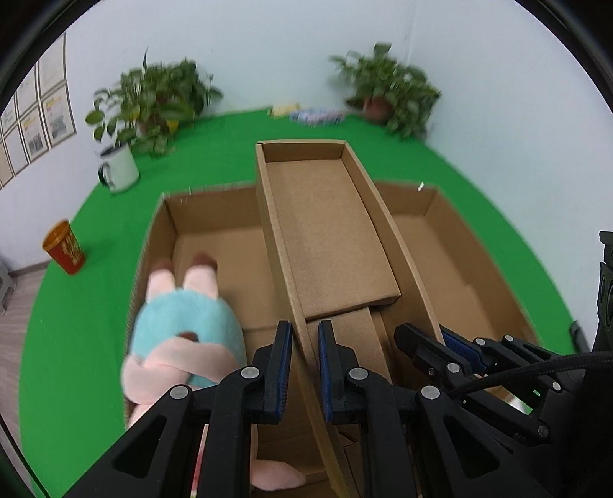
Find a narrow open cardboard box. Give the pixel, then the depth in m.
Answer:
(330, 238), 0.167 m

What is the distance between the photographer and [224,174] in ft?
1.565

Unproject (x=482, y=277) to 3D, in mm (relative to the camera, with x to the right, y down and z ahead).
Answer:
(265, 21, 281)

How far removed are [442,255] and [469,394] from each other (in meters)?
0.318

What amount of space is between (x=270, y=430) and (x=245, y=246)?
0.797 feet

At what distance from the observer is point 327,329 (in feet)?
0.359

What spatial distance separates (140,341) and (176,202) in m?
0.214

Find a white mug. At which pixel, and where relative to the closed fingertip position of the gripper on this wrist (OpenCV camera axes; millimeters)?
(118, 169), offset (-442, -258, 258)

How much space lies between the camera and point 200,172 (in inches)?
18.85

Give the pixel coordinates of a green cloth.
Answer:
(77, 326)

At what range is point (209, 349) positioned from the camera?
141 millimetres

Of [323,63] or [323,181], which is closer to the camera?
[323,181]

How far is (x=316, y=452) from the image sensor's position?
17.2 cm

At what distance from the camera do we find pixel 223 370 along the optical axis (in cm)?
14.1

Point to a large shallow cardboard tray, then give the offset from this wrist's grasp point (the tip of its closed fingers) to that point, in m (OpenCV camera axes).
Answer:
(214, 215), offset (-0.132, -0.106, 0.187)

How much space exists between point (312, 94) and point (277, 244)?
1051 mm

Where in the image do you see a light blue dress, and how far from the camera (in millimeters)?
(183,337), 141 millimeters

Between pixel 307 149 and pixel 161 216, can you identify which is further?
pixel 161 216

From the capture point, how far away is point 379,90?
662 mm

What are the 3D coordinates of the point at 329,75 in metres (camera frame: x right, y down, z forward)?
(0.103, -0.841, 0.798)

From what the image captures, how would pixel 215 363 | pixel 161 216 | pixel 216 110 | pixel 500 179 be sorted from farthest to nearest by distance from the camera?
pixel 216 110 → pixel 500 179 → pixel 161 216 → pixel 215 363

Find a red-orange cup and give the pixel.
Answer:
[62,247]

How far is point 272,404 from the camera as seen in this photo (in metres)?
0.065
